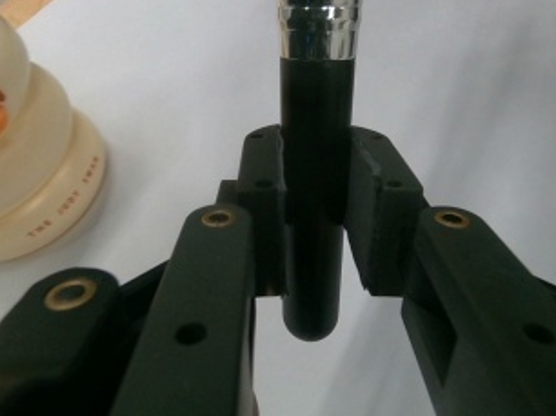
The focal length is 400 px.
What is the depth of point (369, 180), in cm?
9.2
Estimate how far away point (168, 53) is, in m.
0.295
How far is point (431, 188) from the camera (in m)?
0.207
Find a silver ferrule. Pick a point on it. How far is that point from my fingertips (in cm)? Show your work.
Where the fingertips would meet: at (308, 181), depth ≈ 10.8 cm
Silver ferrule: at (318, 9), depth ≈ 9.1 cm
Ahead = object depth - fingertip depth = 9.1 - 10.8 = -1.7 cm
Right of the fingertips ≈ 0.2 cm
Down from the fingertips ≈ -3.9 cm
Distance = √(ahead² + right² + down²) = √((-1.7)² + 0.2² + (-3.9)²) = 4.3 cm
